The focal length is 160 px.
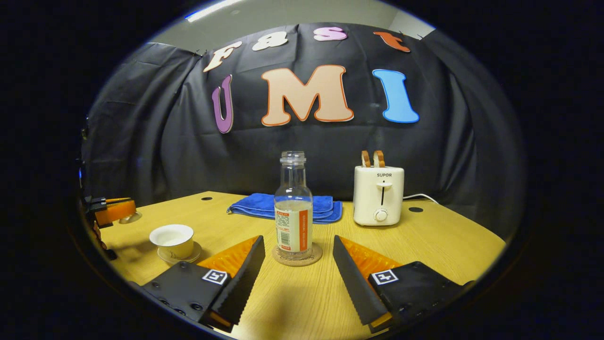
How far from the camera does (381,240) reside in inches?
10.33

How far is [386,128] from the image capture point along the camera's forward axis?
47.8 centimetres

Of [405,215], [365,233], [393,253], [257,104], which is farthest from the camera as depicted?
[257,104]

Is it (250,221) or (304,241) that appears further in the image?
(250,221)

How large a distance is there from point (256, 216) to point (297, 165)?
0.985ft

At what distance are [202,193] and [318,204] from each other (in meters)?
0.65

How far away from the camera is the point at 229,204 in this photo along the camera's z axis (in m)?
0.55

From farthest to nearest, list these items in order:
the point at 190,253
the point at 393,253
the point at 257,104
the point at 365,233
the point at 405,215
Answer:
the point at 257,104 > the point at 405,215 > the point at 365,233 > the point at 393,253 > the point at 190,253

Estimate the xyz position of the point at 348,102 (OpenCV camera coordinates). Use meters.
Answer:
(0.174, -0.309, 0.495)

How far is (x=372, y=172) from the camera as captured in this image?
318mm

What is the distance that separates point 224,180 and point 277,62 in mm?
730

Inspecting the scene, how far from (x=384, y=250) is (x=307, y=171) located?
426mm

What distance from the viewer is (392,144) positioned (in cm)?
48.3

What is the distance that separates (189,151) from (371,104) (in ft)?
3.20

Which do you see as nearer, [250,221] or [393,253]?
[393,253]

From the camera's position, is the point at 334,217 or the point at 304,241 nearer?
the point at 304,241

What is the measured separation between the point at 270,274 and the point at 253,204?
0.35 m

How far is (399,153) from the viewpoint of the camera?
18.94 inches

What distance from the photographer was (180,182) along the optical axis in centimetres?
69.9

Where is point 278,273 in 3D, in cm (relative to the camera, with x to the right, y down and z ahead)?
(-3.7, 17.1, 18.1)

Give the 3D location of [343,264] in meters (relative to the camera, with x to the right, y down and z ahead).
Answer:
(0.035, 0.086, 0.103)

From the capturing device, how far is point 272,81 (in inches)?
21.50

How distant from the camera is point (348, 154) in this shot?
0.53 metres
